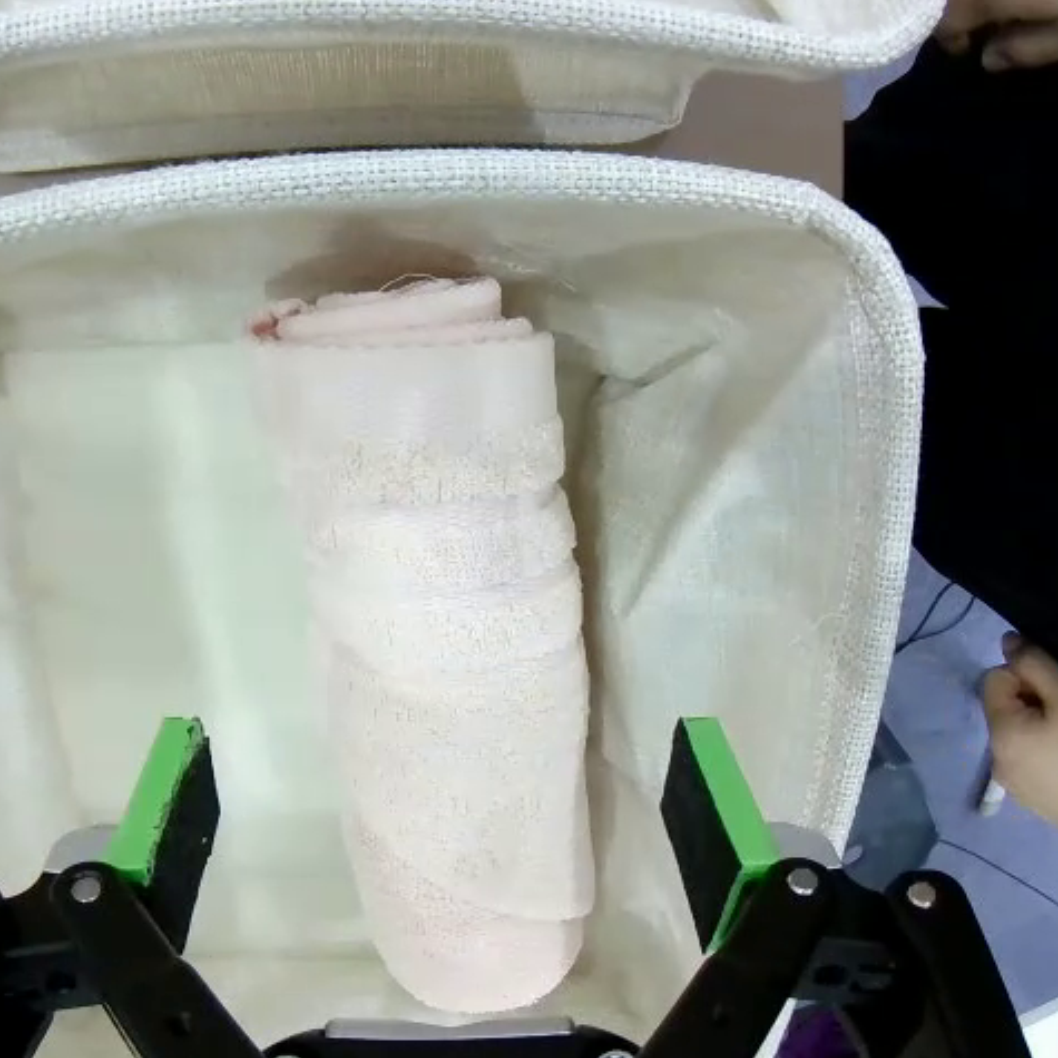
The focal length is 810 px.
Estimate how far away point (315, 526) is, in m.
0.172
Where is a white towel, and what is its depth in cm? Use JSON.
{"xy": [413, 402], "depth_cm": 15.7}
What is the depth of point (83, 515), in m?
0.228
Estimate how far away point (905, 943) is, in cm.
8.1
